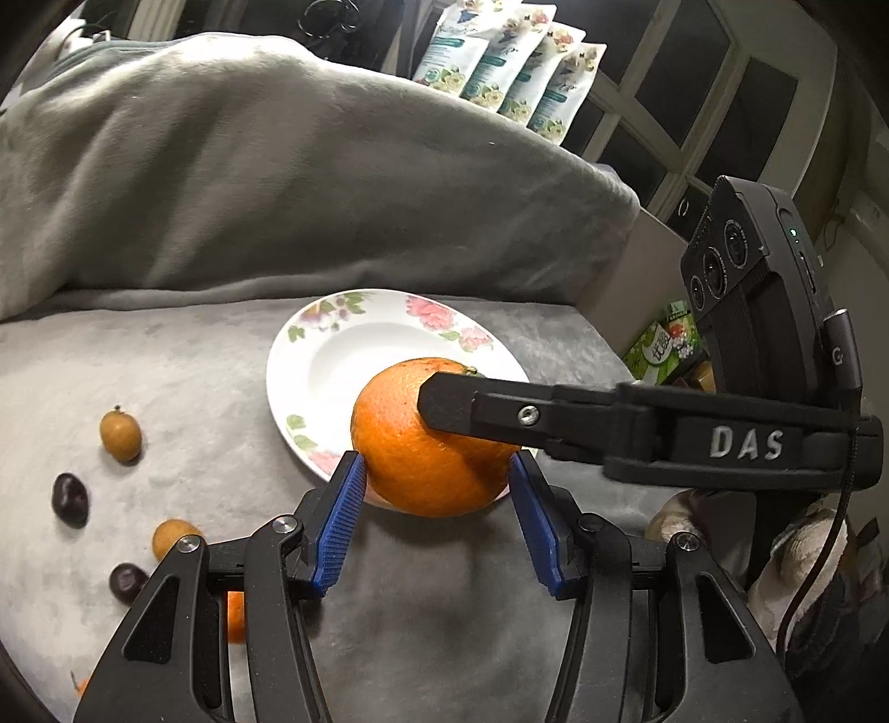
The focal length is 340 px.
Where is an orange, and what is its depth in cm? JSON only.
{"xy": [430, 473], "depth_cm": 10.7}
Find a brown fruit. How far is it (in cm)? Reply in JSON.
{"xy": [168, 530], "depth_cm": 10.5}
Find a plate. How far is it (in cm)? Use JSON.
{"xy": [340, 340], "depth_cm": 23.3}
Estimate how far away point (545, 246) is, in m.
0.36
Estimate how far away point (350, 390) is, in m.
0.22
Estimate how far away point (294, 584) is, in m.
0.06
